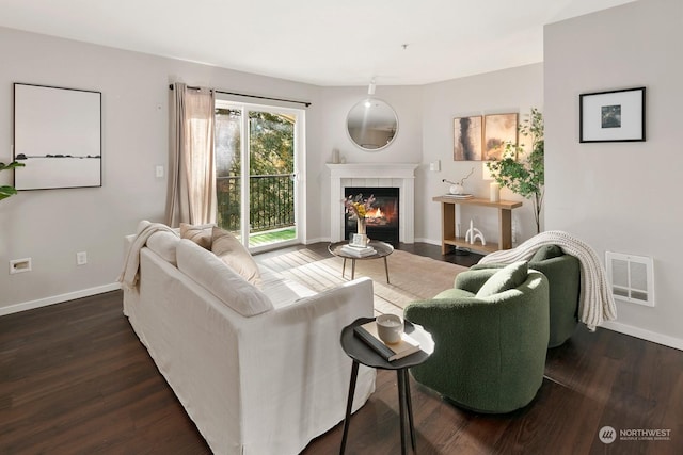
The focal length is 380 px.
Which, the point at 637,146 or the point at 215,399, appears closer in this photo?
the point at 215,399

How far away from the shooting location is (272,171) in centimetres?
563

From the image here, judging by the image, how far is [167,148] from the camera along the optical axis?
14.0ft

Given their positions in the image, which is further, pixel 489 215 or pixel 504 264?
pixel 489 215

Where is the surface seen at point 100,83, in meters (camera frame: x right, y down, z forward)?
(-2.37, -1.42, 3.75)

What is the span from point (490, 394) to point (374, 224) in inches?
173

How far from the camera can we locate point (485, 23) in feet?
11.0

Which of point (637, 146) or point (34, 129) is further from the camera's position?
point (34, 129)

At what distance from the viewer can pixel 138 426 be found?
6.34ft

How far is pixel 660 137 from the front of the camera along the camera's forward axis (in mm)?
2740

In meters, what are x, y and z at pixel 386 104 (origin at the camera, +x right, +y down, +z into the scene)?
(0.72, -1.94, 5.99)

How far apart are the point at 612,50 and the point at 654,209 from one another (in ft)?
4.13

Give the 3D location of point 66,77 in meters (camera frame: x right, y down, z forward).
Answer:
(-2.57, -1.41, 3.55)

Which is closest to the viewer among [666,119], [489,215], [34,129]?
[666,119]

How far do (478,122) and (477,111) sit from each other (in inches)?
6.4

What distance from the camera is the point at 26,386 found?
7.55 ft

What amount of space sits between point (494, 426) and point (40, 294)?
13.1ft

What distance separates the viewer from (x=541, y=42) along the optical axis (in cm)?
388

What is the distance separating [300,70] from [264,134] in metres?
1.04

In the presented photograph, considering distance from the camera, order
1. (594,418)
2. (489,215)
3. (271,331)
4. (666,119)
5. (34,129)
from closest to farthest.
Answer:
(271,331) < (594,418) < (666,119) < (34,129) < (489,215)

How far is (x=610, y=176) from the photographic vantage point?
2.99 metres

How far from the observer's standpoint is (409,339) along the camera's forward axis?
1578 mm

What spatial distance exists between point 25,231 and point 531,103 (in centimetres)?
564
